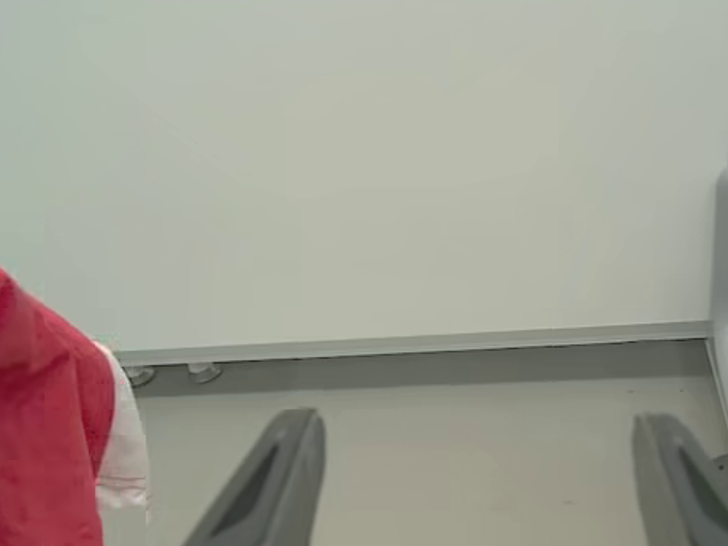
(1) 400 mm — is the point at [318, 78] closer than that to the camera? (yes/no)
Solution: no
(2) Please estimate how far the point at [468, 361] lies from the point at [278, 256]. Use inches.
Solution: about 9.7 in
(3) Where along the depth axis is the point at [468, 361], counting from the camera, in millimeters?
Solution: about 873 mm
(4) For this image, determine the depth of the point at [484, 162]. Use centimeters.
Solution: about 69.3 cm
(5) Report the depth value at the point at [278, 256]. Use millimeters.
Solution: about 789 mm
